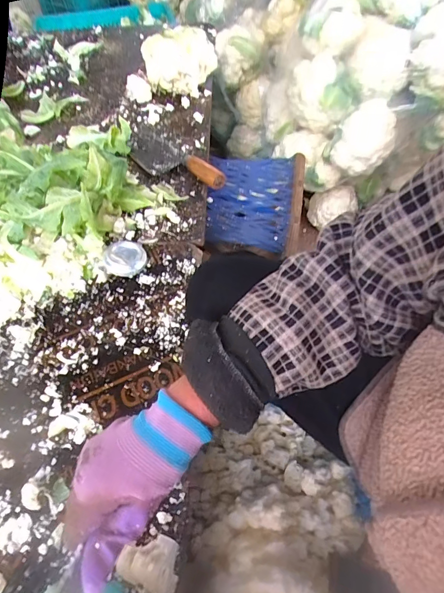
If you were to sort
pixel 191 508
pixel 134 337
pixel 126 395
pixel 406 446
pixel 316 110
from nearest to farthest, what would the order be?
pixel 406 446, pixel 126 395, pixel 134 337, pixel 191 508, pixel 316 110

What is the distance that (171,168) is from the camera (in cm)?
74.9

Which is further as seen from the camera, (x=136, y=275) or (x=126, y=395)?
(x=136, y=275)

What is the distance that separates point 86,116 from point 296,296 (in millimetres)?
865

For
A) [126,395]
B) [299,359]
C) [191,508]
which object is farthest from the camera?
[191,508]

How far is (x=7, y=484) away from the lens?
1.293 feet

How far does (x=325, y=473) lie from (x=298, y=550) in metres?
0.11

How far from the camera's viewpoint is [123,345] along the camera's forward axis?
1.606 ft

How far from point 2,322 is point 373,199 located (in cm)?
100.9

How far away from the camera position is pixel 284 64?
1.31 meters

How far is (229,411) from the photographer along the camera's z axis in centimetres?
31.4

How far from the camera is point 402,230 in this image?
268 millimetres

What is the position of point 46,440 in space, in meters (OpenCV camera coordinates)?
(-0.203, 0.166, 0.418)

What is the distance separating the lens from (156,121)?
0.89 m

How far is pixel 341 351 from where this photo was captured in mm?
341

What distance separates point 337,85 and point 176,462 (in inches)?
37.84

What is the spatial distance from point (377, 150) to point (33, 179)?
71.4cm

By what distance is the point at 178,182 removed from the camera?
0.73 meters

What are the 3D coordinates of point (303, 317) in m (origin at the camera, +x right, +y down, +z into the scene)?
(0.074, 0.019, 0.331)

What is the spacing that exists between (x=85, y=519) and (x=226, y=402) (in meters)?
0.14

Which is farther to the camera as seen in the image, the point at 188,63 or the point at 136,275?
the point at 188,63

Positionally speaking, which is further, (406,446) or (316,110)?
(316,110)

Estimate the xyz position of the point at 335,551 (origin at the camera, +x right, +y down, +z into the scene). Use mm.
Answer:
(156, 351, 499)
